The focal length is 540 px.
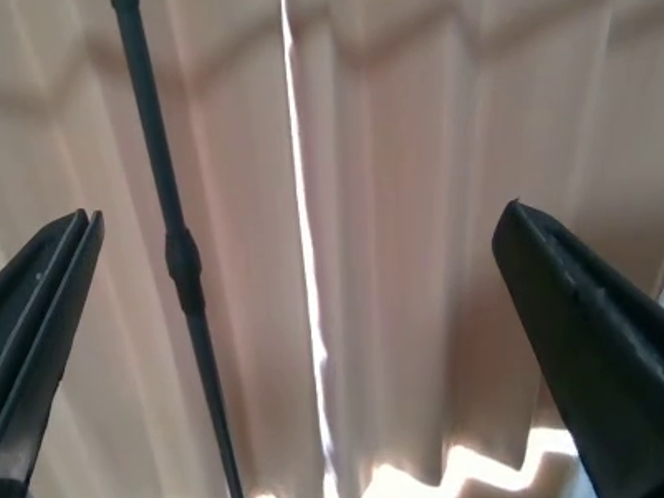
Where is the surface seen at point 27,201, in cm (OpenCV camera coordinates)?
(-37.6, -6.0, 62.3)

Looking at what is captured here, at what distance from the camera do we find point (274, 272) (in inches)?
31.50

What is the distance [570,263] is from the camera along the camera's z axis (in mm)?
160

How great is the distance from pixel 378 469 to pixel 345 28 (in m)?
0.915

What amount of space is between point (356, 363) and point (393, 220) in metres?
0.278

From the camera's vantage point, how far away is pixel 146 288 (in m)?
0.714

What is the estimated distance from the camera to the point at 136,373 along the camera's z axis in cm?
83.7

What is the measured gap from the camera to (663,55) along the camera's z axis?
0.783 metres

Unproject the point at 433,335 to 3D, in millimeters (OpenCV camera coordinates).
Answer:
(168, 147, 968)

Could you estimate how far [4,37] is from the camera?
1.732 feet

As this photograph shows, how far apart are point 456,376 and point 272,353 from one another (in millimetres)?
369

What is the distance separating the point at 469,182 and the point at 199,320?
1.482 feet

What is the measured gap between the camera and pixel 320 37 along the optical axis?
60.6 cm

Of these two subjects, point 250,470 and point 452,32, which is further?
point 250,470

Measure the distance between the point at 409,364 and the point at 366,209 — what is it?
0.344 metres

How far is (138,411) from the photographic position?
896mm

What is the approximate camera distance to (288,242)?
774mm

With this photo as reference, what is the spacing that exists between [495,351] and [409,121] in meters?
0.510

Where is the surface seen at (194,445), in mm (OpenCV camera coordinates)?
(-240, 342, 919)

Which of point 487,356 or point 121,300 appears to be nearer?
point 121,300

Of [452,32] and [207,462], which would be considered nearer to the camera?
[452,32]
